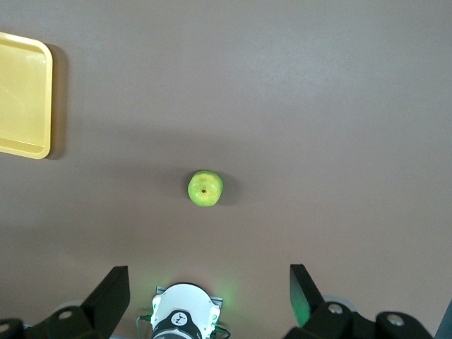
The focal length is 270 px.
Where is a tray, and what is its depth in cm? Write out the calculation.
Pixel: (21, 92)
Edge pixels: (26, 37), (26, 157)
Size in pixels = 157 - 37 = 120 px
Physical size ≈ 26.3 cm
Distance = focal length * physical size / size in pixels = 270 * 26.3 / 120 = 59.2 cm
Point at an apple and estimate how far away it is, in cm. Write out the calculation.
Pixel: (205, 188)
Edge pixels: (196, 205), (213, 171)
Size in pixels = sqrt((213 - 196)^2 + (205 - 171)^2) = 38 px
Physical size ≈ 8.4 cm
Distance = focal length * physical size / size in pixels = 270 * 8.4 / 38 = 59.7 cm
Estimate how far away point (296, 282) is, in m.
0.134
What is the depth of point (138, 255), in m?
0.730
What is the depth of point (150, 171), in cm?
66.5
